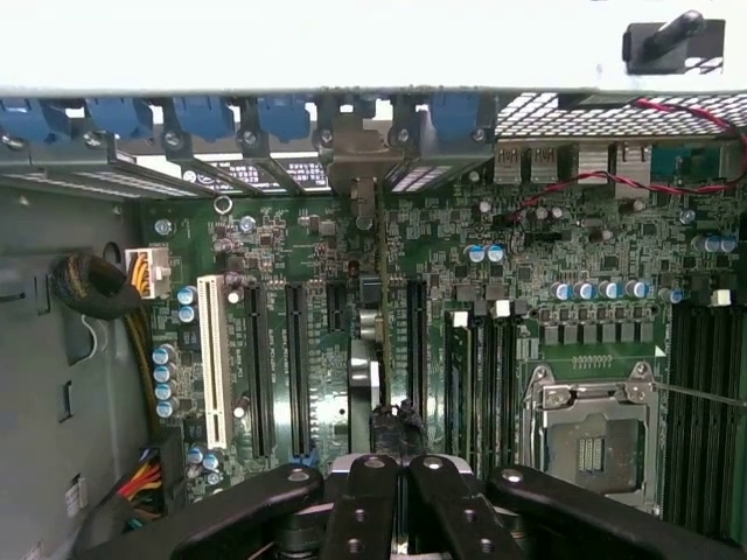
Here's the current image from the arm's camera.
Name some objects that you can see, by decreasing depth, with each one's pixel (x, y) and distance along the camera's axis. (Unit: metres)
black RAM slot: [706, 342]; 0.245 m
blue silver capacitor: [559, 291]; 0.236 m
black RAM slot: [258, 373]; 0.236 m
blue silver capacitor: [608, 289]; 0.235 m
black RAM slot: [416, 291]; 0.234 m
black RAM slot: [297, 308]; 0.234 m
black RAM slot: [335, 292]; 0.233 m
blue silver capacitor: [495, 252]; 0.231 m
blue silver capacitor: [166, 408]; 0.228 m
blue silver capacitor: [165, 391]; 0.228 m
blue silver capacitor: [161, 373]; 0.227 m
blue silver capacitor: [165, 354]; 0.227 m
blue silver capacitor: [187, 314]; 0.226 m
blue silver capacitor: [187, 295]; 0.225 m
white PCI slot: [210, 288]; 0.220 m
blue plastic clip: [453, 116]; 0.113 m
blue plastic clip: [286, 118]; 0.111 m
blue plastic clip: [209, 118]; 0.109 m
blue plastic clip: [128, 118]; 0.108 m
blue plastic clip: [30, 120]; 0.107 m

